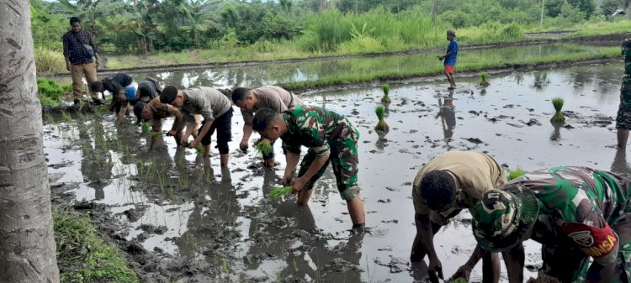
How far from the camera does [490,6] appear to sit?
41281 millimetres

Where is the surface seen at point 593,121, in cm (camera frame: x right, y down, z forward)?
(474, -34, 862)

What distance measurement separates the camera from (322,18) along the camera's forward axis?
2361cm

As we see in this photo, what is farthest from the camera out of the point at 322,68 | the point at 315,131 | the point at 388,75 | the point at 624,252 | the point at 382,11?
the point at 382,11

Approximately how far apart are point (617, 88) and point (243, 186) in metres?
10.0

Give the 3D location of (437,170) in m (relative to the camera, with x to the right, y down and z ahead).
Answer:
(0.71, 0.17, 2.95)

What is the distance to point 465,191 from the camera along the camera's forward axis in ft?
10.3

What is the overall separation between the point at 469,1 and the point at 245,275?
44.9m

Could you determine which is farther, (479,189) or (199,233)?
(199,233)

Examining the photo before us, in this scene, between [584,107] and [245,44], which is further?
[245,44]

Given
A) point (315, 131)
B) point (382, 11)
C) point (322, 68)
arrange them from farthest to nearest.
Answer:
1. point (382, 11)
2. point (322, 68)
3. point (315, 131)

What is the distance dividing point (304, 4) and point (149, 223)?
51888 millimetres

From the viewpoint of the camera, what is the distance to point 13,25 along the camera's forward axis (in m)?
2.05

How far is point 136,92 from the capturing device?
838 cm

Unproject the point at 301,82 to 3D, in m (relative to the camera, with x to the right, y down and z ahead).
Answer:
(-0.37, -1.56, 13.34)

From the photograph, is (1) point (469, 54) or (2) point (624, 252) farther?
(1) point (469, 54)

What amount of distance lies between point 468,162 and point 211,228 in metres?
2.77

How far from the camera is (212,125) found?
673 centimetres

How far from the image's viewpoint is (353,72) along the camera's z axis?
16047mm

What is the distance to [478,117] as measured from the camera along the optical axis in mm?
9398

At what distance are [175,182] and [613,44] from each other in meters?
23.6

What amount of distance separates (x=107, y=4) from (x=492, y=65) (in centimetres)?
1708

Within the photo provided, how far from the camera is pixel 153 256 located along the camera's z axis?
14.3ft
